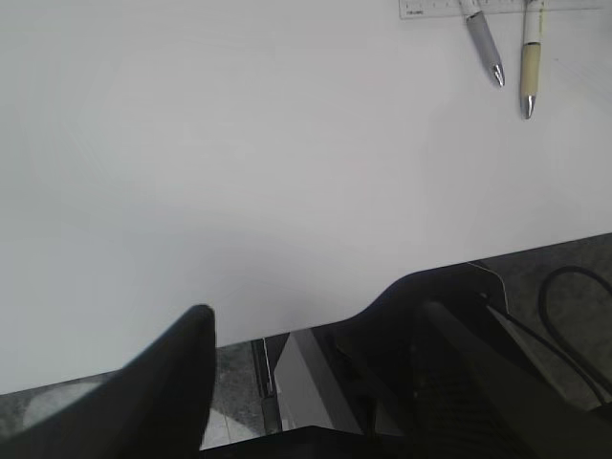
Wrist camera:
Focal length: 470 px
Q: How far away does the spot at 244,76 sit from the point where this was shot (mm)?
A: 326 mm
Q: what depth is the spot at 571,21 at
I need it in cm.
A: 36.1 cm
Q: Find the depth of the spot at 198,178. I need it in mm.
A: 323 mm
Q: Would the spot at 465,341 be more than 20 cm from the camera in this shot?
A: No
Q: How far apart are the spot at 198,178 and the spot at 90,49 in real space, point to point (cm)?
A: 10.8 cm
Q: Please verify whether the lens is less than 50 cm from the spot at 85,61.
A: Yes
